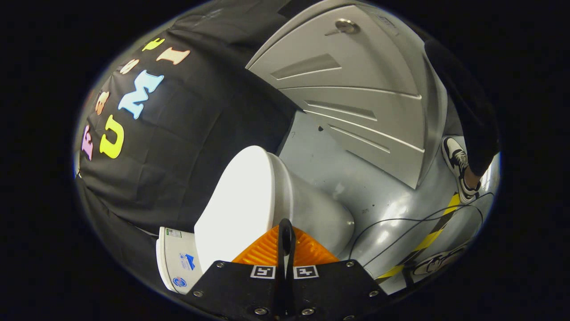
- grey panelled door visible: yes
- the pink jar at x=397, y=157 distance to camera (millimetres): no pink jar in view
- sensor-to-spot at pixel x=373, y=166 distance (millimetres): 496
